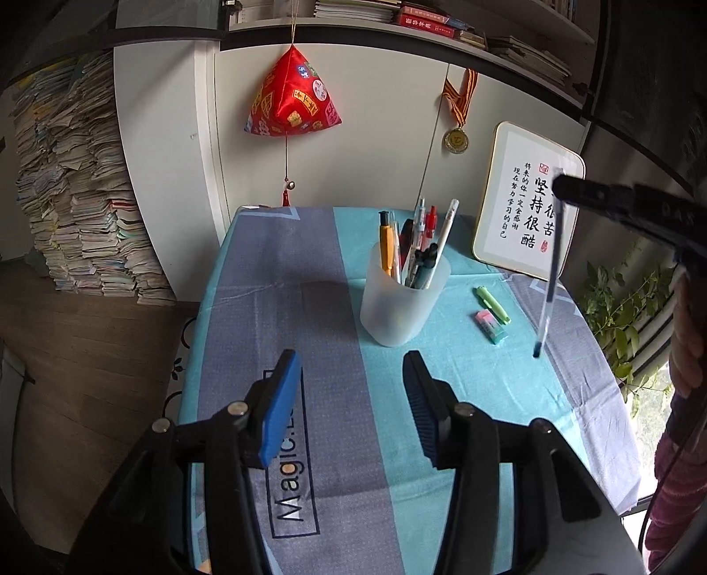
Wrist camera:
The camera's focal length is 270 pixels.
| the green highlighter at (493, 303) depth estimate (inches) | 13 |
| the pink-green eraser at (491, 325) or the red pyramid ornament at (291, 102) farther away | red pyramid ornament |
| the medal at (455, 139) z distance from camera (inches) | 23 |
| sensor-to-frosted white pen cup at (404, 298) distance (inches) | 9 |
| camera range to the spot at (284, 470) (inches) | 7 |
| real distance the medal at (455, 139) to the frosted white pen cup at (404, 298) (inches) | 22 |
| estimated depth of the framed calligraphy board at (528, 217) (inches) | 15 |
